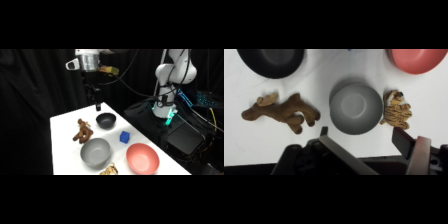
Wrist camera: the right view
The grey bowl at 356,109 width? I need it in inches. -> around 6.8 in
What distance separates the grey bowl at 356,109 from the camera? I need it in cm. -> around 44.3 cm
